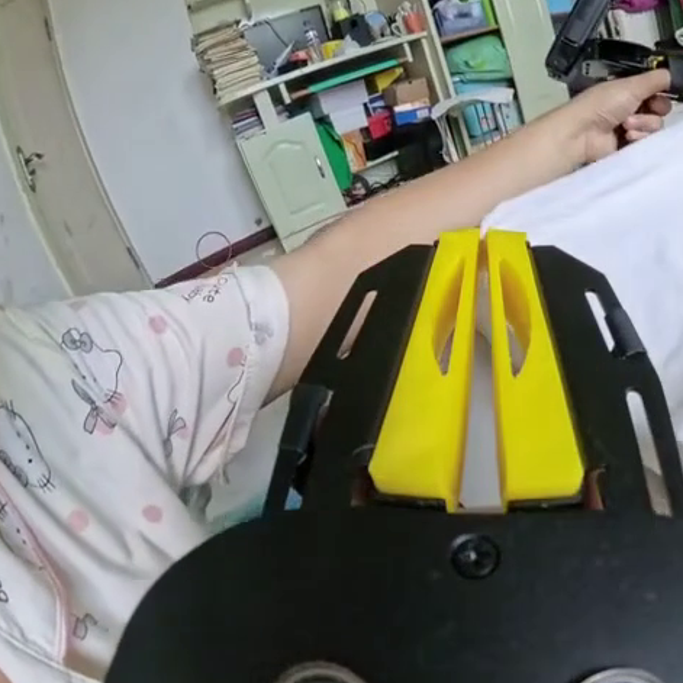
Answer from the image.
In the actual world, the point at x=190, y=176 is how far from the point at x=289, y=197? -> That's roughly 0.844 m.
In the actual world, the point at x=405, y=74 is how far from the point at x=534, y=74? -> That's roughly 0.872 m.
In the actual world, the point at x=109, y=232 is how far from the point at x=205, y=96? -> That's roughly 1.032 m.
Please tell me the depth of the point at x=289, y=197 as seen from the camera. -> Estimated at 2.206 m.
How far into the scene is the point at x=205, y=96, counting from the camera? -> Approximately 2.340 m.
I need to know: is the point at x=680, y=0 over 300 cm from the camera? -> no
